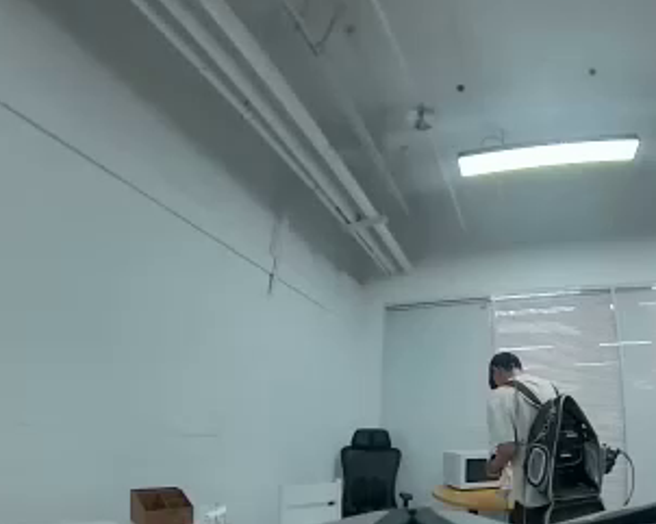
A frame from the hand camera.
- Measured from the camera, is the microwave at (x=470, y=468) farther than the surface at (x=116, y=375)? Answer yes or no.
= yes
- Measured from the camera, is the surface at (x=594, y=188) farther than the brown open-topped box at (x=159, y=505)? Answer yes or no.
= yes
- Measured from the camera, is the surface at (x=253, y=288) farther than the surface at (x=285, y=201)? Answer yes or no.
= no
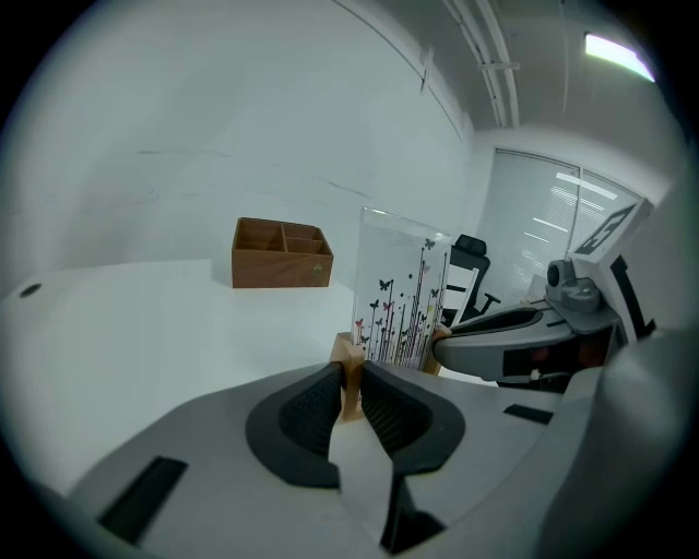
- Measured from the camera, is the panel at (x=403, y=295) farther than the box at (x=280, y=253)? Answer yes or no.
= no
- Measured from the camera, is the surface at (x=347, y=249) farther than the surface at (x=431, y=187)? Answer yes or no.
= no
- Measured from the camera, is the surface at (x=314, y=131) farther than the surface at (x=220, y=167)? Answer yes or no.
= yes
